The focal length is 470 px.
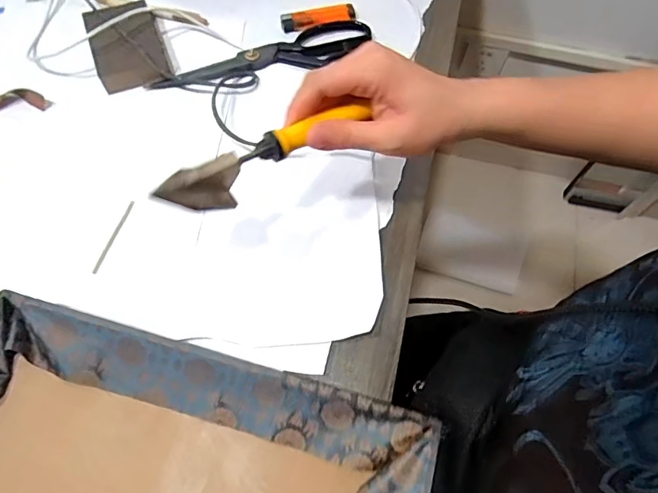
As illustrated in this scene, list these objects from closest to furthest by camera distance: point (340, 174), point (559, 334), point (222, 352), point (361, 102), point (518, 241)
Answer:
point (559, 334) → point (361, 102) → point (222, 352) → point (340, 174) → point (518, 241)

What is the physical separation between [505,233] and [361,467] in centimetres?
94.9

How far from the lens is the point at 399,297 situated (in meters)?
0.413

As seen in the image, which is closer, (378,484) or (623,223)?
(378,484)

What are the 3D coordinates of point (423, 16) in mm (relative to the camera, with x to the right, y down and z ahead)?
(112, -272, 554)

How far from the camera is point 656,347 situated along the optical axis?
0.217 meters

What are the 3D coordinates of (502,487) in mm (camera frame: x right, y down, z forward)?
(93, 129, 252)

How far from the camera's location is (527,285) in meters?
1.185

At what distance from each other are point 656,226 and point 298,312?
47.33 inches

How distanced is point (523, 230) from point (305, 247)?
35.69 inches

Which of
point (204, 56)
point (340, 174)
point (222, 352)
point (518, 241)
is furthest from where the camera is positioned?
point (518, 241)

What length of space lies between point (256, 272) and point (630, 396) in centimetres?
28.8

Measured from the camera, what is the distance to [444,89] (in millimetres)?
320

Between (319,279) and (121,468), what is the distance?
0.681 feet

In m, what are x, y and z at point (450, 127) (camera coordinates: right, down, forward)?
(0.084, -0.083, 0.325)

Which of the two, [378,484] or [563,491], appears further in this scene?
[378,484]

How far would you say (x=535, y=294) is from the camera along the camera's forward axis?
118.2cm

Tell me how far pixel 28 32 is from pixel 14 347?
1.213 feet

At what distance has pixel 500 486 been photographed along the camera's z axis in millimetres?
254

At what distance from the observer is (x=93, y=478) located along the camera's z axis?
33.8cm

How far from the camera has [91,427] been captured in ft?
1.144

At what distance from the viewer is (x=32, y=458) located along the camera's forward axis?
0.338m

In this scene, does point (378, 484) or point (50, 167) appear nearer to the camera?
point (378, 484)
